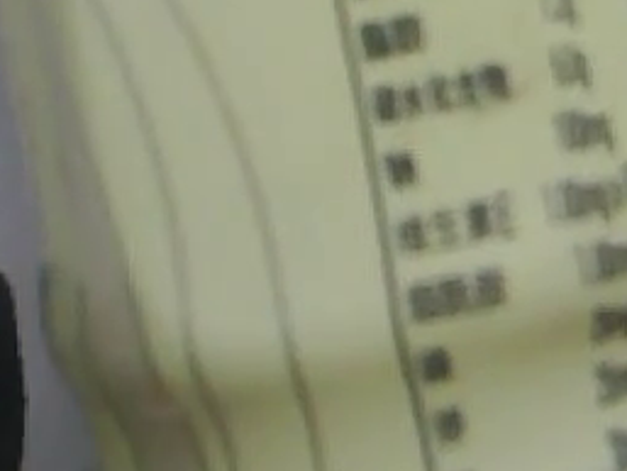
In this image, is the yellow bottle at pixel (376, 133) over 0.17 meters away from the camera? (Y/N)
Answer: N
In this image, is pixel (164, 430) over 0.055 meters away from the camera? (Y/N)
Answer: Y
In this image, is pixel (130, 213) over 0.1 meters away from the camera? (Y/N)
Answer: N
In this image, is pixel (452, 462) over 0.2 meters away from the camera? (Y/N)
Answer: N
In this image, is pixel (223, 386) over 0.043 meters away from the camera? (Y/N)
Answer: Y
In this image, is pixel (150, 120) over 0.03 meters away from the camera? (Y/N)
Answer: Y
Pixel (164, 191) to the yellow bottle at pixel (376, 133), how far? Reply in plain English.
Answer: A straight line from pixel (164, 191) to the yellow bottle at pixel (376, 133) would be 0.014 meters long.
